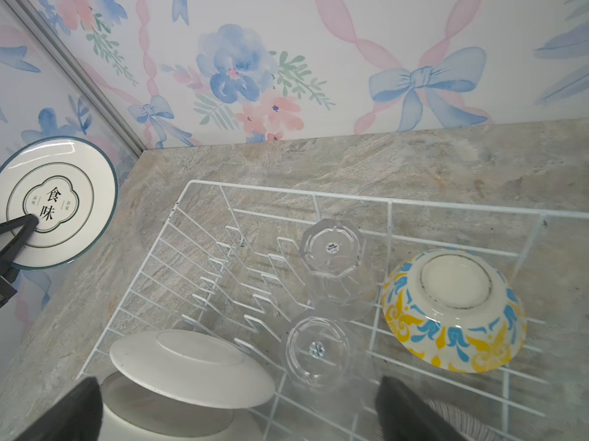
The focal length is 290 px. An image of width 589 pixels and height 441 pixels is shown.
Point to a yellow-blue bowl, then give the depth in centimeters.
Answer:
(454,314), 28.5 centimeters

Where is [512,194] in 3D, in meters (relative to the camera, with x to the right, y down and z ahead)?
(0.262, -0.029, 0.423)

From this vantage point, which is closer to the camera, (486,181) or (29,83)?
(486,181)

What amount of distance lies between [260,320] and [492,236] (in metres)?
0.298

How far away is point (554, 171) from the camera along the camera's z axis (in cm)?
42.7

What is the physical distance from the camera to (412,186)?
0.467 metres

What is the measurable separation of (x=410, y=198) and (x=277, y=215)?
19.9 cm

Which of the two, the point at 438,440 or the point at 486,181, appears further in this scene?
the point at 486,181

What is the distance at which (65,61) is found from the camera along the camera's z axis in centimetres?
57.9

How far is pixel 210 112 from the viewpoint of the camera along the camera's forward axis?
623 mm

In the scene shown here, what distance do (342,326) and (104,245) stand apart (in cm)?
56.4

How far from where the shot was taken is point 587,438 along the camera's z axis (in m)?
0.288

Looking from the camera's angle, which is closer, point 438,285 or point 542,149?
point 438,285

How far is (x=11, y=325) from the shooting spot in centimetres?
51.8

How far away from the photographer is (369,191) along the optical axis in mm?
482

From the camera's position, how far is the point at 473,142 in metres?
0.482

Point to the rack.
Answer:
(295, 193)

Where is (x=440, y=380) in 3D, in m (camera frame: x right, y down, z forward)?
(0.143, 0.153, 0.328)

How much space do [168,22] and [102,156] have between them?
27.5cm
